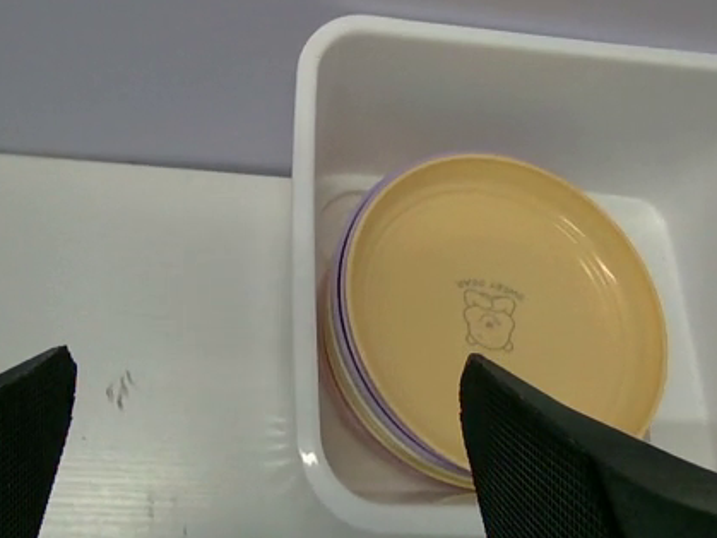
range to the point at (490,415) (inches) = 5
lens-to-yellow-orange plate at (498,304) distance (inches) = 17
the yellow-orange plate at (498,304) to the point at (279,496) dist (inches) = 7
